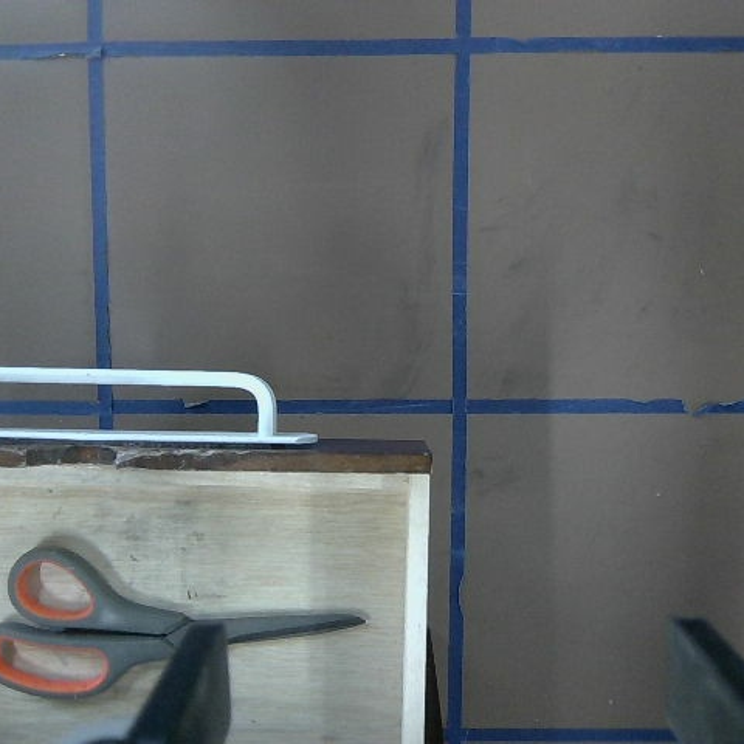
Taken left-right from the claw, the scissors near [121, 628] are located 6.1 inches left.
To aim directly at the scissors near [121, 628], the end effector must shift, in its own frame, down.
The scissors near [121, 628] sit 14.9 inches from the camera.
